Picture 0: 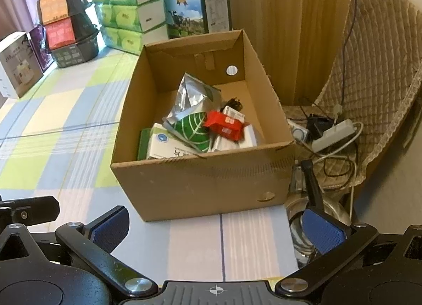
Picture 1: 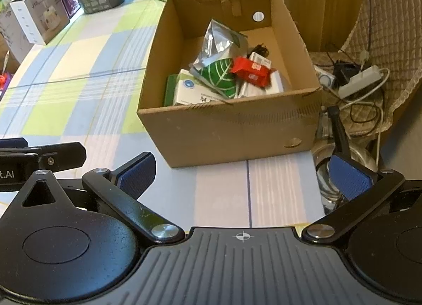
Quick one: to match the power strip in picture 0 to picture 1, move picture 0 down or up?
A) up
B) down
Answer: A
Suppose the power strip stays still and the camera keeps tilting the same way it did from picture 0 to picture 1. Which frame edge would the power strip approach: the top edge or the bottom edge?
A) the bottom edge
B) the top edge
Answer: B
